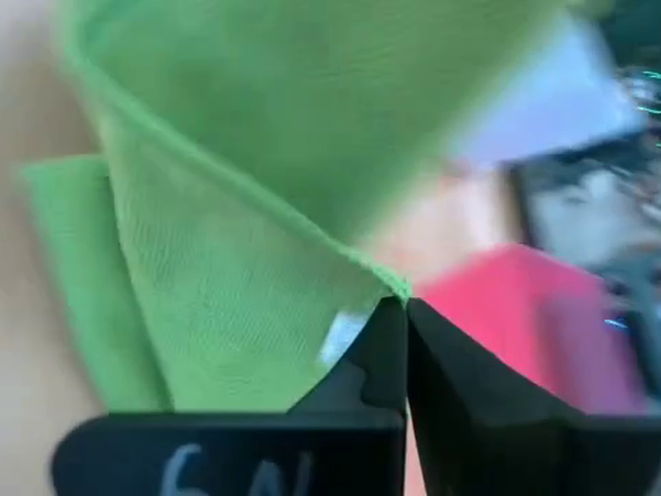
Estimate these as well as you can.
what's the real distance the spot at (42, 317) to the spot at (456, 353)
In inches, please. Digits only.
5.1

between the spot at (456, 353) and the spot at (607, 200) which is further from camera
spot at (607, 200)

Estimate the distance from the camera to the spot at (512, 226). In inches, please. Digits only.
18.4

whats closer to the camera the spot at (42, 317) or the spot at (120, 35)
spot at (42, 317)

